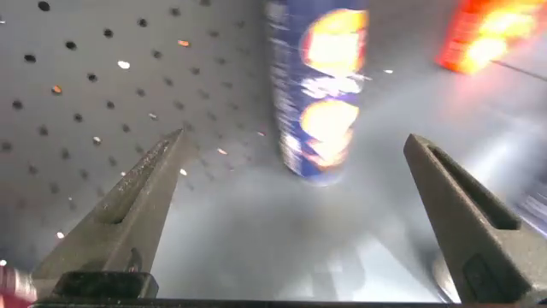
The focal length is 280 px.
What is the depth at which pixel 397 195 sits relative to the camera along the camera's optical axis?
30.8 cm

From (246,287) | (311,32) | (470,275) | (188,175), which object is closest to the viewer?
(470,275)

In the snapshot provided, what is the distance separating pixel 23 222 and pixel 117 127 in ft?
0.383

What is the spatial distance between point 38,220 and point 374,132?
0.381 m

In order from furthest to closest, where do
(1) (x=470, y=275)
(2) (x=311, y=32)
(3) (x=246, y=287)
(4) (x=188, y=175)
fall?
(4) (x=188, y=175) > (3) (x=246, y=287) > (2) (x=311, y=32) > (1) (x=470, y=275)

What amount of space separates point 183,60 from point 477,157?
35.0 centimetres

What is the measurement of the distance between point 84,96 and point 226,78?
4.64 inches

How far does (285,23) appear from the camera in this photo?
0.201m

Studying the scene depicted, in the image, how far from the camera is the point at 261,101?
1.016 ft

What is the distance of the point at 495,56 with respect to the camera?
1.570ft

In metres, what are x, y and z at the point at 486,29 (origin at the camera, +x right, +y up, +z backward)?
(0.322, 0.195, -0.419)

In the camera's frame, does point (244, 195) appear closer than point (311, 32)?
No

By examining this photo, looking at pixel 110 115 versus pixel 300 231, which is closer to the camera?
pixel 110 115

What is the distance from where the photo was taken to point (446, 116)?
394mm

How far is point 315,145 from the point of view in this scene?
281 millimetres

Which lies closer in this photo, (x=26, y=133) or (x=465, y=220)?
(x=465, y=220)

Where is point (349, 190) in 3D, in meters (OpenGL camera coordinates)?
(0.086, -0.036, -0.317)

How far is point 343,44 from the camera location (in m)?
0.209

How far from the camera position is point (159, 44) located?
220 millimetres

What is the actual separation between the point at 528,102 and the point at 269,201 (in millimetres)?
407

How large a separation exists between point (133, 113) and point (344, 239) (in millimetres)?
227

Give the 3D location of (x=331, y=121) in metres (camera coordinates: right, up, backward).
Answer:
(0.054, 0.034, -0.261)

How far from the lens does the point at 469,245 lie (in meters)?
0.084
